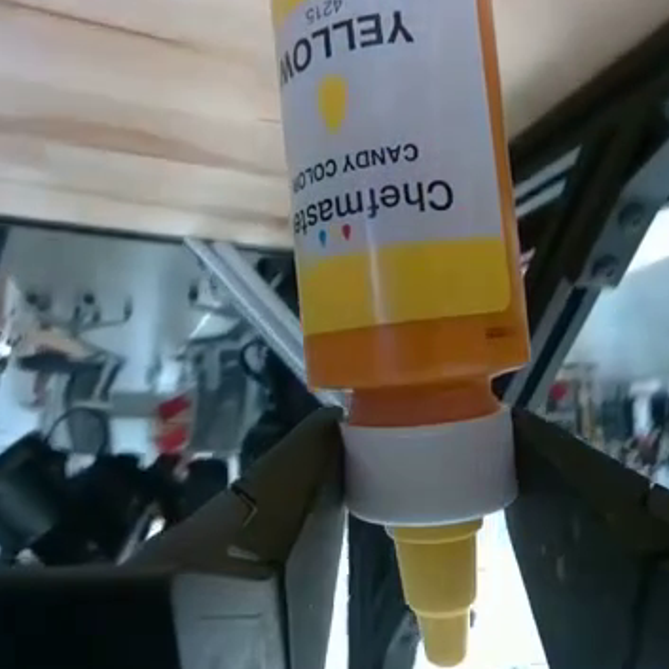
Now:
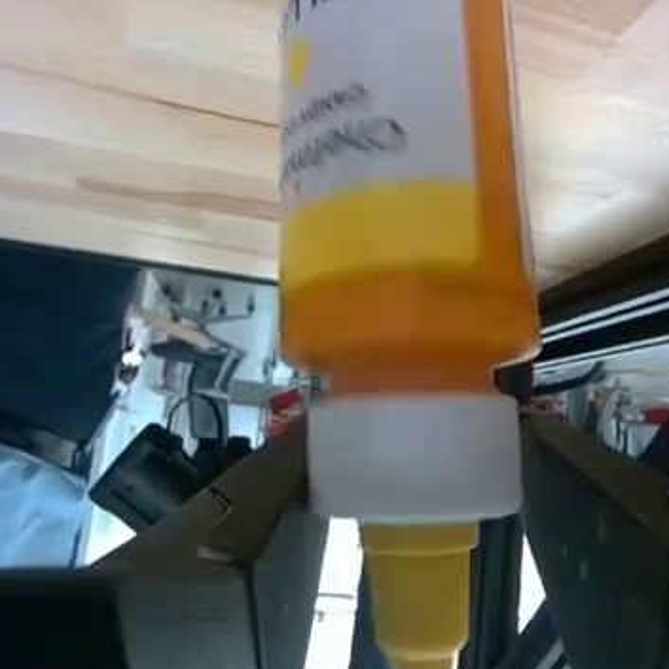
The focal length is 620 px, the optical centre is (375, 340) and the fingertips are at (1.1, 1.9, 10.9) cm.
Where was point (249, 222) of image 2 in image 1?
[108, 157]
